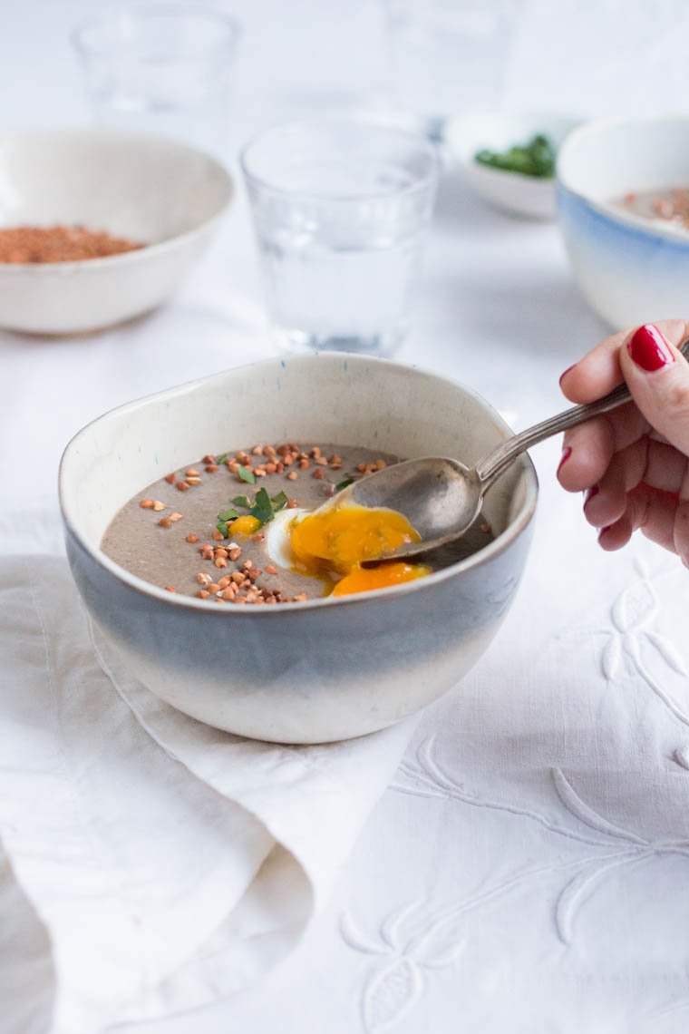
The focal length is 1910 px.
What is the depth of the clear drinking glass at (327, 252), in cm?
79.0
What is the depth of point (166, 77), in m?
0.958
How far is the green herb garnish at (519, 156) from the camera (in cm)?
89.0
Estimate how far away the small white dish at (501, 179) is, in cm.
91.2
